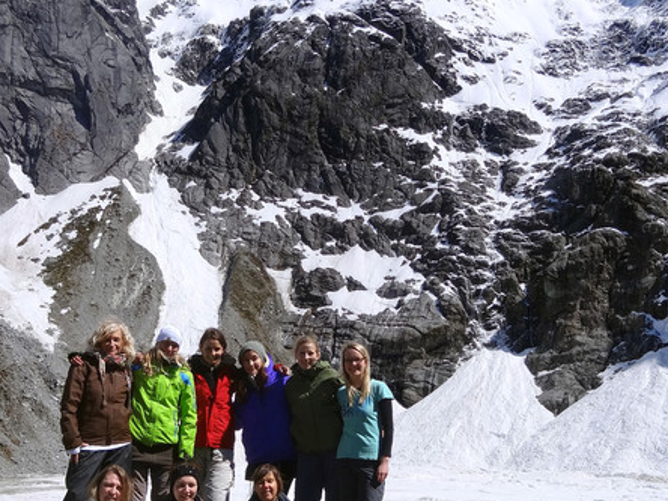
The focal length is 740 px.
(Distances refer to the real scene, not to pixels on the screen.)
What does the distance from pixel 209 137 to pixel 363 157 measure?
50.2 ft

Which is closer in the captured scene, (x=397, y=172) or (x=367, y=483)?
(x=367, y=483)

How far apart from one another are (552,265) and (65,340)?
1443 inches

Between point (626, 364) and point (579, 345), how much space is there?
403cm

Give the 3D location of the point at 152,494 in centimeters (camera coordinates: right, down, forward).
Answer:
(-169, 228, 687)

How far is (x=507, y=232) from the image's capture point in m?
65.0

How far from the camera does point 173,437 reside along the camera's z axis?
6.69 metres

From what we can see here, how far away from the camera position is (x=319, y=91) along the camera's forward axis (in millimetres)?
79959

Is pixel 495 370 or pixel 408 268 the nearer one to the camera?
pixel 495 370

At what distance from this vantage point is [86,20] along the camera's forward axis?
272ft

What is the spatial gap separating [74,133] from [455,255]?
39240 mm

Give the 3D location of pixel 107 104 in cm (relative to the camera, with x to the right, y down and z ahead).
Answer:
(-2320, -1487, 7906)

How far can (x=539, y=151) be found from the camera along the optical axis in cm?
7511

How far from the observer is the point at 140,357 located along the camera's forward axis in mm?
6795

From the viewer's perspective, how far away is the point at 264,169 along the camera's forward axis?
74623 millimetres

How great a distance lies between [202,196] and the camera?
70916 millimetres

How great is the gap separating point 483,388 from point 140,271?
90.6ft

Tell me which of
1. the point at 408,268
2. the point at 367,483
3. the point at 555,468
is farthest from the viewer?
the point at 408,268

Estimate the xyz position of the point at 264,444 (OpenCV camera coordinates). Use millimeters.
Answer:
(-652, 1820, 6875)

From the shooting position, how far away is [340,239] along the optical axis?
2685 inches

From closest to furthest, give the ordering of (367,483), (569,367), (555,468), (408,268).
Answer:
(367,483)
(555,468)
(569,367)
(408,268)

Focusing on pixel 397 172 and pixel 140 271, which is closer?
pixel 140 271

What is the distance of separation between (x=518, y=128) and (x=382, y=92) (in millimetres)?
14799
